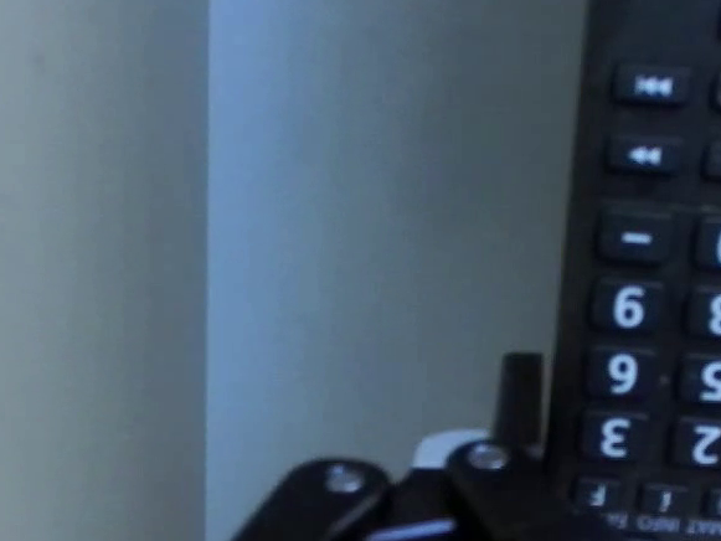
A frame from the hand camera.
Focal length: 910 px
What distance is pixel [168, 335] from the camera at in centimetres? Answer in JSON. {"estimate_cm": 39.7}
If I'm looking through this camera, how far away is pixel [534, 457] in centimetres? Answer in JSON. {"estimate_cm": 12.7}
If I'm looking through this camera, how far away is pixel [530, 4] in centimetres? Answer in JSON. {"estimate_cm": 38.6}
